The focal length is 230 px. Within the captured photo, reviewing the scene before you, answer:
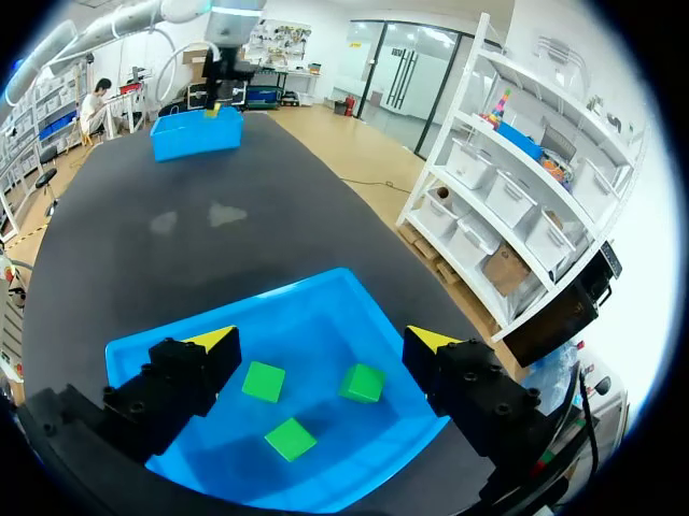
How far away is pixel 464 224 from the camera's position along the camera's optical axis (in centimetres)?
101.8

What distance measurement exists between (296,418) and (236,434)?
0.060 metres

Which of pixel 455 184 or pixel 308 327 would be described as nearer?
pixel 308 327

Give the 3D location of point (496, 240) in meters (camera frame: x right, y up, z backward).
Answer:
(0.894, 0.070, -1.016)

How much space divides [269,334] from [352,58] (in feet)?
12.417

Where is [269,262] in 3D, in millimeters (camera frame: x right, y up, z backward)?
(-80, -12, -280)

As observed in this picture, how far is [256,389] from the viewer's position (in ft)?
0.481

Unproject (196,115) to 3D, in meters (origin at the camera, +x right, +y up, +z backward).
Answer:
(-0.381, 0.384, -0.463)

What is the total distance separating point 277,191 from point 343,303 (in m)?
0.254

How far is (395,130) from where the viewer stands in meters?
2.785

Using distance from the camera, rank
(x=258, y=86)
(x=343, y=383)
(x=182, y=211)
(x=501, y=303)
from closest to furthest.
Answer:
(x=343, y=383), (x=182, y=211), (x=501, y=303), (x=258, y=86)

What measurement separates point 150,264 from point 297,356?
0.740ft

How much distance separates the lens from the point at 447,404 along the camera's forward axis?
0.213 ft

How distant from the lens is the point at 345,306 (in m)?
0.217

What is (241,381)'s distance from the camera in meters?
0.176

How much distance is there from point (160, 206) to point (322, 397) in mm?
373

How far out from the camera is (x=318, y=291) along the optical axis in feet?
0.673

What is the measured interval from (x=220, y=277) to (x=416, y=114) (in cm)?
318.1

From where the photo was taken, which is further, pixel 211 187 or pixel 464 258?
pixel 464 258

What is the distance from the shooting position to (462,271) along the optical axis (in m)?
1.067

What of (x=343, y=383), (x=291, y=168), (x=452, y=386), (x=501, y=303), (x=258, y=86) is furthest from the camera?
(x=258, y=86)

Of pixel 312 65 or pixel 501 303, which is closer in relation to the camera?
pixel 501 303

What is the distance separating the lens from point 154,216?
0.284 m
